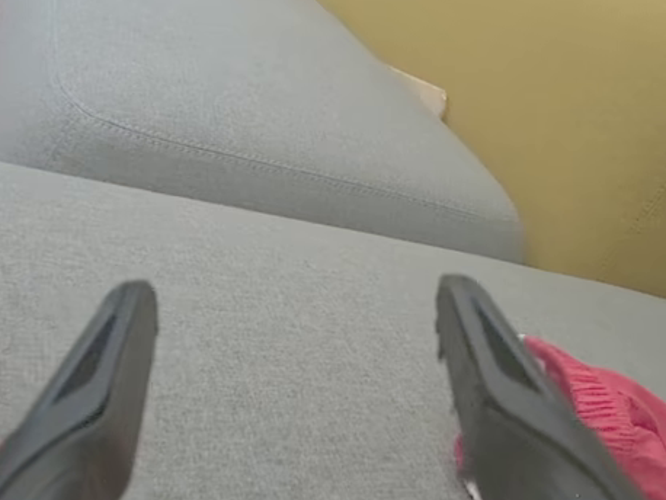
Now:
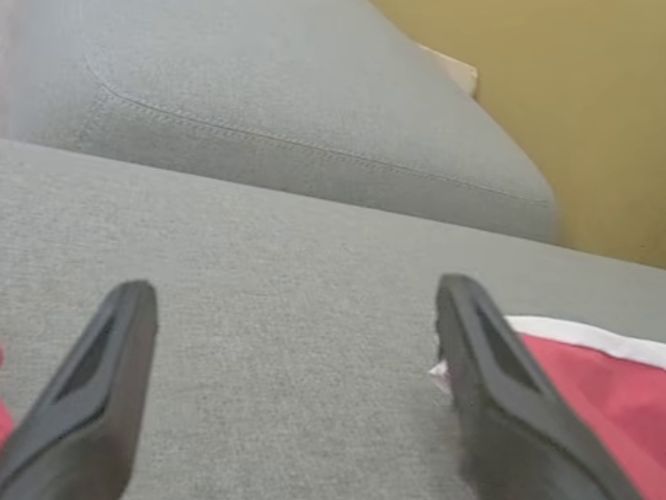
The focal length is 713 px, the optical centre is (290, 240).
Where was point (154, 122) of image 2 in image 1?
[126, 142]
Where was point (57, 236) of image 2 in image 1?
[25, 252]
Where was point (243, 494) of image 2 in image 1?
out of view
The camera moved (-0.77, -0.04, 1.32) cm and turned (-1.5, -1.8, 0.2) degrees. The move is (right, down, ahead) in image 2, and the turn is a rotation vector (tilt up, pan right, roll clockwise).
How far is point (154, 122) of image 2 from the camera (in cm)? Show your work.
In image 1: (126, 142)
Lens distortion: small
Corrected for the turn = (126, 142) rotated by (1.5, 1.8, -0.2) degrees = (148, 124)
Parallax in x = 148 − 154 = -6 px, too small to triangulate
Depth by eye ≈ 58.5 cm
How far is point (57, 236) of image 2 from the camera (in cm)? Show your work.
In image 1: (25, 252)
Lens distortion: small
Corrected for the turn = (25, 252) rotated by (1.5, 1.8, -0.2) degrees = (50, 234)
Parallax in x = 50 − 57 = -7 px, too small to triangulate
Depth by eye ≈ 31.1 cm
